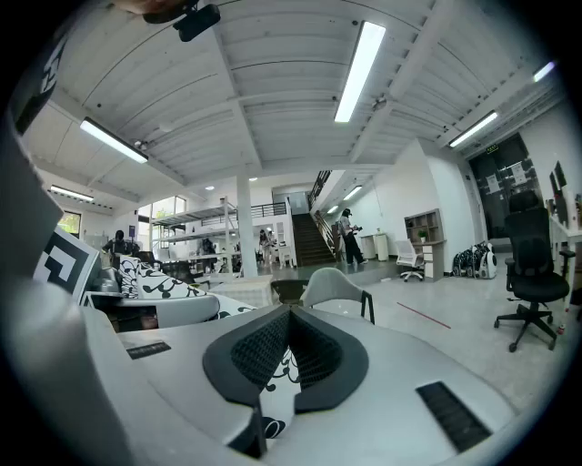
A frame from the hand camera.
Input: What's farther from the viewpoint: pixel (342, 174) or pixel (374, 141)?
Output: pixel (342, 174)
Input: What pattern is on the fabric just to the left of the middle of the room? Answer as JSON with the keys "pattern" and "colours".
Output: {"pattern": "bold curly shapes", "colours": ["black", "white"]}
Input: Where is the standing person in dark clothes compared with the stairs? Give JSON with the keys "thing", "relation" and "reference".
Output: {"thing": "standing person", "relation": "to the right of", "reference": "stairs"}
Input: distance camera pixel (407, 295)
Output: 1.61 m
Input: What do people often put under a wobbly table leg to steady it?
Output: A folded piece of paper or card
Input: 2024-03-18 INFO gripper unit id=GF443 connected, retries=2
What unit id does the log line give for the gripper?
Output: The gripper's unit id is GF443.
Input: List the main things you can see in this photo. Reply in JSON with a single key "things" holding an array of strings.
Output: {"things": ["gripper jaws", "office chairs", "staircase", "ceiling lights", "metal shelving", "person standing", "backpacks", "pillar"]}
